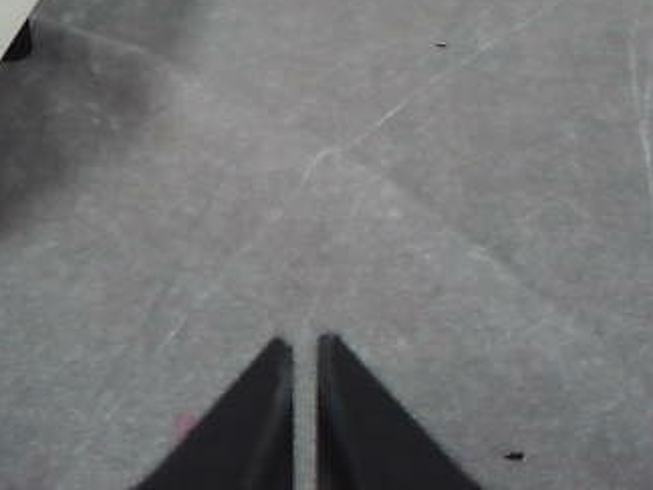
- How far is the surface at (595, 49) from where the picture was taken?
- 43.5cm from the camera.
- Tell me if the surface at (383, 216) is nearer to the camera than 40cm.
- yes
- Which is further off, the surface at (85, 228) or the surface at (591, 398)?
- The surface at (85, 228) sits farther back.
- Tell me the distance between the camera and the surface at (462, 186).
- Close to 34.5cm.
- If I'm looking through this camera, how far away is the surface at (105, 329)?
- 27.9cm or so.
- Less than 10cm from the camera: is that where the surface at (516, 462) is?
- no
